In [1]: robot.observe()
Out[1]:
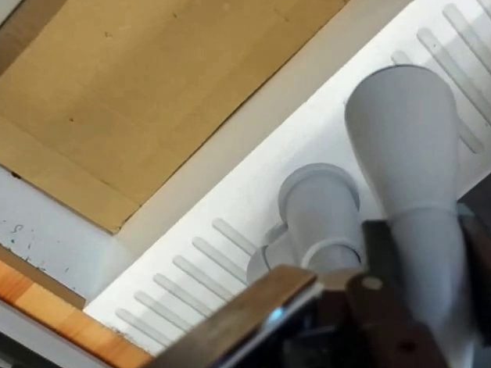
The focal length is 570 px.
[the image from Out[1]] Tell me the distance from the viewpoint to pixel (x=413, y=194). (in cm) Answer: 16
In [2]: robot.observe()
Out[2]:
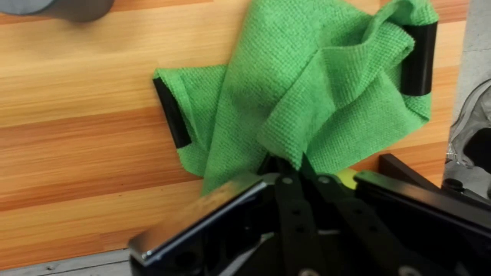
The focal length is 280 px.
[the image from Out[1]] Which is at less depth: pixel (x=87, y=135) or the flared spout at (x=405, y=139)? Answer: flared spout at (x=405, y=139)
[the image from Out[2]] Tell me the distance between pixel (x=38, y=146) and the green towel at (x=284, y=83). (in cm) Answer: 17
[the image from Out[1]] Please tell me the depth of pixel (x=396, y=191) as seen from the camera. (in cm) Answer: 17
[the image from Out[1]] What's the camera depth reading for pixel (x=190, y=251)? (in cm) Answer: 37
